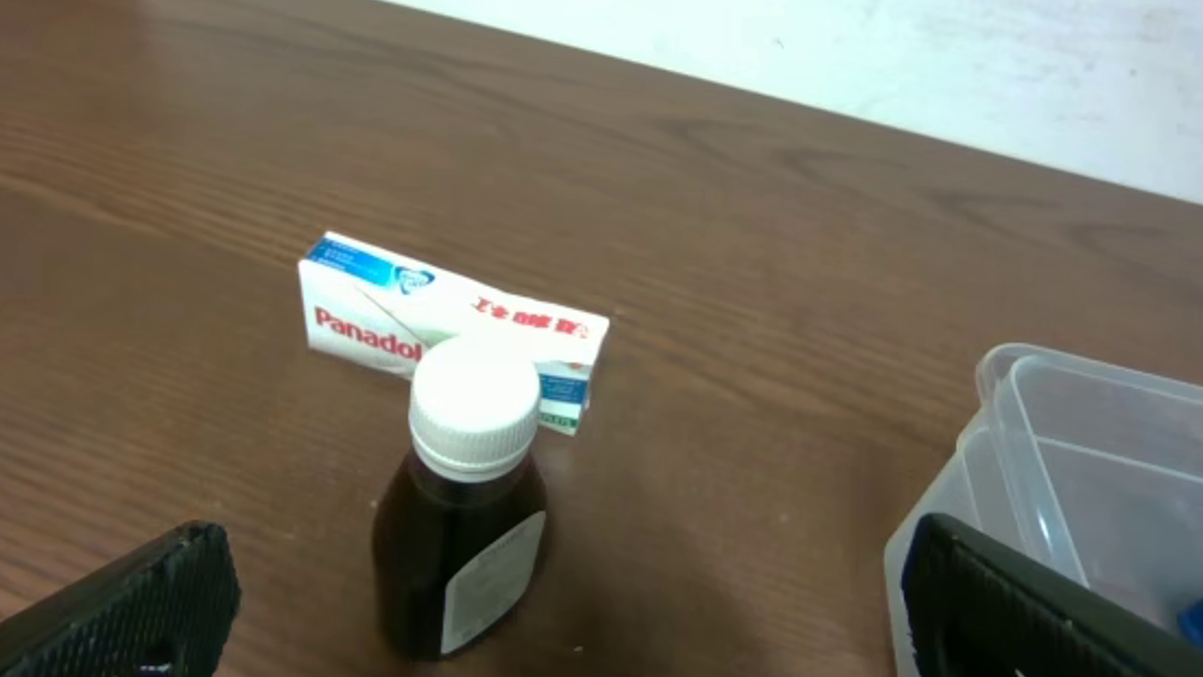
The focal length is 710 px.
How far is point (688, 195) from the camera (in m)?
0.45
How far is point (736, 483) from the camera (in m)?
0.29
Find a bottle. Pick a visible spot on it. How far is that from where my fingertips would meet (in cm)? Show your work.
Where the fingertips would meet: at (547, 556), depth ≈ 9.5 cm
Bottle: at (463, 509), depth ≈ 17.0 cm
Ahead = object depth - fingertip depth = 17.0 - 9.5 = 7.5 cm
Right of the fingertips ≈ -2.1 cm
Down from the fingertips ≈ 1.5 cm
Total distance = √(ahead² + right² + down²) = √(7.5² + (-2.1)² + 1.5²) = 7.9 cm
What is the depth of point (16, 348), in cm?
29.1
